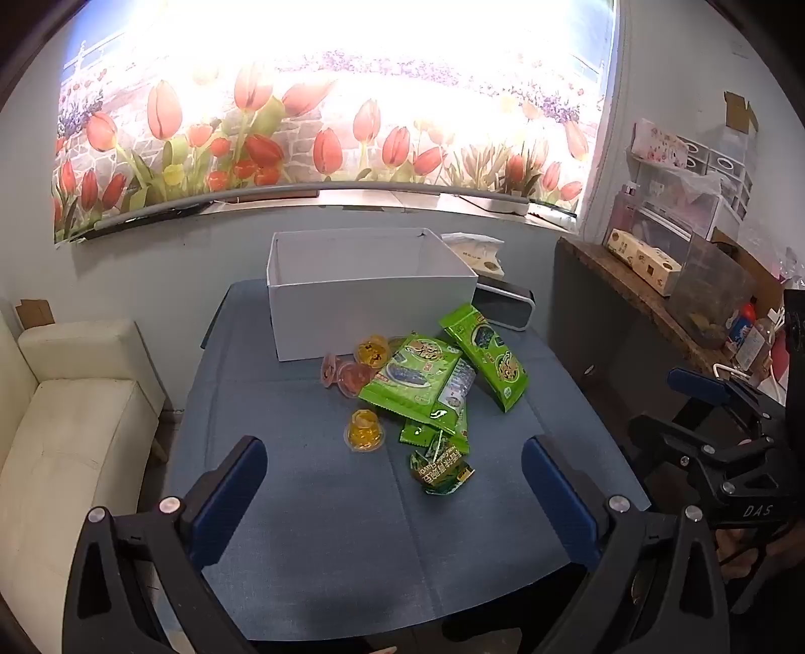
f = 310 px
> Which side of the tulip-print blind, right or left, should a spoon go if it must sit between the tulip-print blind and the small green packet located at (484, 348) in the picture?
Right.
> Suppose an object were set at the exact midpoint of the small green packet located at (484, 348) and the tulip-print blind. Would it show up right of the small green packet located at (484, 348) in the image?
No.
